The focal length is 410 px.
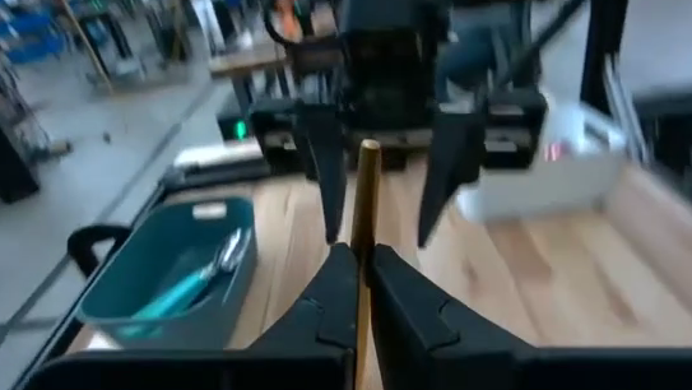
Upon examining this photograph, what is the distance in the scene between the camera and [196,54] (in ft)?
17.534

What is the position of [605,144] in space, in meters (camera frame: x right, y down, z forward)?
(0.316, -0.061, 0.513)

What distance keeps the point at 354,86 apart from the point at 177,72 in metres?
5.555

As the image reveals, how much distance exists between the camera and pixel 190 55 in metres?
5.302

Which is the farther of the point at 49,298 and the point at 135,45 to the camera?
the point at 135,45

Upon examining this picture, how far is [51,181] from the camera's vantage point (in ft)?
10.173

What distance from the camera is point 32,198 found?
9.581 ft

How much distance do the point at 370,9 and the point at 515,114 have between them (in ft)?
0.329

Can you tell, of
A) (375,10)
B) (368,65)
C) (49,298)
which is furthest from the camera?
(49,298)

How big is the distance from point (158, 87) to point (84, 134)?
1215 mm

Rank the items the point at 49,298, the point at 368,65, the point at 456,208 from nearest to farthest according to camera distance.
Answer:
the point at 368,65 < the point at 456,208 < the point at 49,298

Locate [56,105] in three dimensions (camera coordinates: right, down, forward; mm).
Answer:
(-3645, -1134, 4991)

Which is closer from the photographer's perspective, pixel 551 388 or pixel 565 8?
pixel 551 388

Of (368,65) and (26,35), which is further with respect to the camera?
(26,35)

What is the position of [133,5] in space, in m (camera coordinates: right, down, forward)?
(-2.536, -2.257, 4.759)

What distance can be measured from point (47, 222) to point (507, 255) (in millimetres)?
2982

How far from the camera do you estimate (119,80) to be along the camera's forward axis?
198.89 inches

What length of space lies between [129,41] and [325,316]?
594.9cm

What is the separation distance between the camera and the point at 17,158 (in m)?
2.889

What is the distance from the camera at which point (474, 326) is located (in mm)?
65

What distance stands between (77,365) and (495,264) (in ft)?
1.549

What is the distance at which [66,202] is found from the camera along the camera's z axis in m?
2.775

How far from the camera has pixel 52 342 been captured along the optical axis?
44.9 cm
